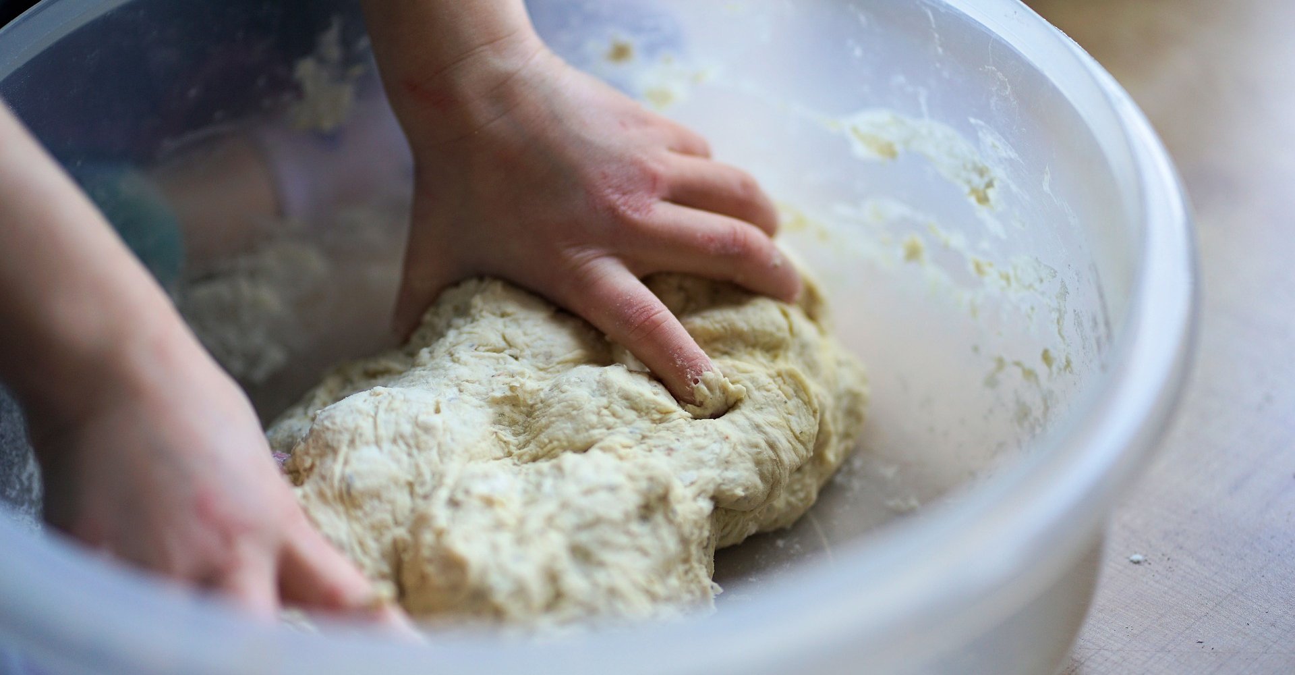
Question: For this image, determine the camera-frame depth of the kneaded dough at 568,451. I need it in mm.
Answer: Roughly 512 millimeters.

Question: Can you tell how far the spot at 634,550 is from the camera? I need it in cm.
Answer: Roughly 47.2 centimeters from the viewpoint.

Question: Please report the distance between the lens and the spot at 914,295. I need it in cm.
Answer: The spot at 914,295 sits about 67.0 centimeters away.

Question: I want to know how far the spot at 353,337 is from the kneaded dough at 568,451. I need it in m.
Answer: About 0.219 meters apart.

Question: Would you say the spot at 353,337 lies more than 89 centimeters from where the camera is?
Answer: no

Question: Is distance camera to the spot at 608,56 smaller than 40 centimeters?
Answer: no

